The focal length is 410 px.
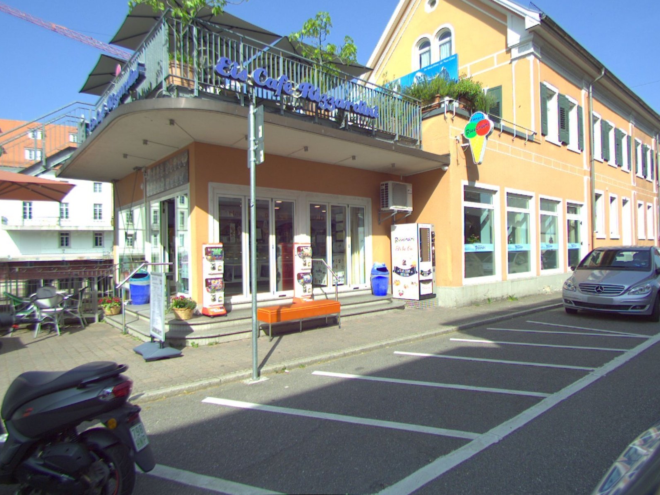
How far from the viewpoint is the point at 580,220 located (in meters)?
16.8

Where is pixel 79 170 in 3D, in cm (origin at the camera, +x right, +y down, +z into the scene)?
(-645, -189, 1026)

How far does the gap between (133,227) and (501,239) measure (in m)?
10.5

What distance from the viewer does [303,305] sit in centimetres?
716

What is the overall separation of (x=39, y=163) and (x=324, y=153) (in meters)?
6.89

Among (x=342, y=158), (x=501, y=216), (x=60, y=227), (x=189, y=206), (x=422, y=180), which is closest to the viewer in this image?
(x=189, y=206)

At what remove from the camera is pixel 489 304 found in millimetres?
10796

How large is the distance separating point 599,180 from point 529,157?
21.9ft

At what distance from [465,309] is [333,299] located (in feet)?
12.6

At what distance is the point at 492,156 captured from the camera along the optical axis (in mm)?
11622

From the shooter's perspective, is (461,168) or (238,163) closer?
(238,163)

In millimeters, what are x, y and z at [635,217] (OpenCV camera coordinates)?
(15282, -1458, 21199)

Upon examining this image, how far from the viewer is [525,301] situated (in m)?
11.4

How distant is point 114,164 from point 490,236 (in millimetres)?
10272

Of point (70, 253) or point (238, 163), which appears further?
point (70, 253)

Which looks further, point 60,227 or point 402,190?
point 60,227

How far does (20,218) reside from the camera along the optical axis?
4767cm

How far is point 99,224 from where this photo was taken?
55.3 meters

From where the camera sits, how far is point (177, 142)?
298 inches

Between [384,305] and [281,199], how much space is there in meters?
3.28

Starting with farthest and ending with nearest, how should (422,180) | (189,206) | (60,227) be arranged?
(60,227)
(422,180)
(189,206)

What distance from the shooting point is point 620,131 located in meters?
19.7

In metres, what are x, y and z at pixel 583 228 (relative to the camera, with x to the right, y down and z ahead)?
(9.95, -0.72, 16.57)
